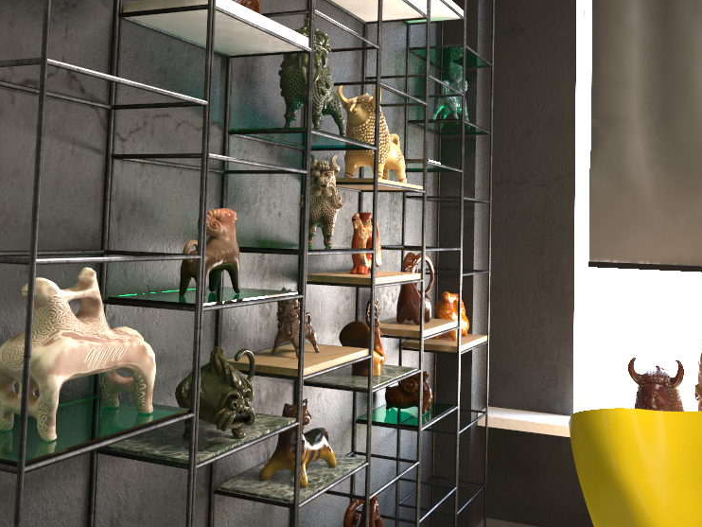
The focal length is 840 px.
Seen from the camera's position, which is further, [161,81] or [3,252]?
[161,81]

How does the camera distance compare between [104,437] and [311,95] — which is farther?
[311,95]

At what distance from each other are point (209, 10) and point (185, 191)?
572 millimetres

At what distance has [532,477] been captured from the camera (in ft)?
14.4

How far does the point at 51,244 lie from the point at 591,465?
1.95 meters

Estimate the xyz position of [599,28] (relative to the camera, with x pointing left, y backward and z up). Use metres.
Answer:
(-1.27, -4.18, 1.19)

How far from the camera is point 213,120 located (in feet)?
7.60

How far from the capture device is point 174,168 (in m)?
2.16

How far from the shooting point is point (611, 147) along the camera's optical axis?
164 inches

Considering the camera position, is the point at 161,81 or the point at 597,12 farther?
the point at 597,12

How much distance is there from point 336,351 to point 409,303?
78 cm

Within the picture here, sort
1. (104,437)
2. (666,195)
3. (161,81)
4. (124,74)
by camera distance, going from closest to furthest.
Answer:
(104,437), (124,74), (161,81), (666,195)

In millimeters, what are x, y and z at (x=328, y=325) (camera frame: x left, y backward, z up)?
(81, -3083, -223)

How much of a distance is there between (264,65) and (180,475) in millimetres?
1216

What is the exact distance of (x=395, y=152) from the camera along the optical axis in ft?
10.0

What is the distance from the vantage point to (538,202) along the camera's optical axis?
433cm

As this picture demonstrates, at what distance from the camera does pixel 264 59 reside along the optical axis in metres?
2.56

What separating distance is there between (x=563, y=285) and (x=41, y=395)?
10.6 feet

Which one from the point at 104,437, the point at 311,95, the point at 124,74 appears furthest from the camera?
the point at 311,95

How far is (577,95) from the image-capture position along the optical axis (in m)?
4.27

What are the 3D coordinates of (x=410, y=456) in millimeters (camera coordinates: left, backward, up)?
(-268, -3951, -871)

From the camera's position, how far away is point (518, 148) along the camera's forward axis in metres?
4.36

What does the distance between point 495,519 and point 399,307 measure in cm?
163
